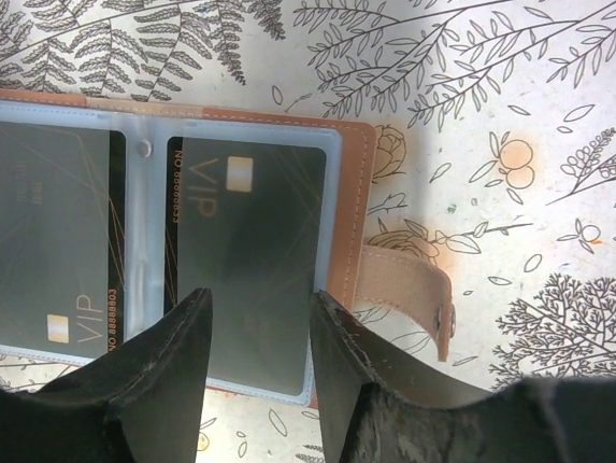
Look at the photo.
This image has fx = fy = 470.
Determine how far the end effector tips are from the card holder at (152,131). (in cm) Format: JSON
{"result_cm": 6.6}
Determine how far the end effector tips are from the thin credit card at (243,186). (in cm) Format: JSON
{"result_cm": 3.8}
